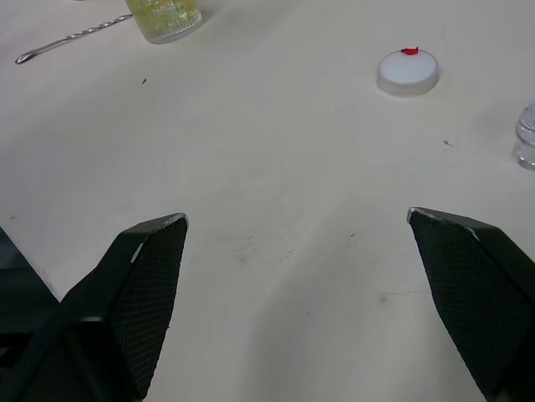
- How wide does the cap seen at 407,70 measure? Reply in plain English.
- Width-wise, the cap seen at 407,70 comes in at 0.041 metres.
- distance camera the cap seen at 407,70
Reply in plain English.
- From the lens, the cap seen at 407,70 is about 0.226 metres away.
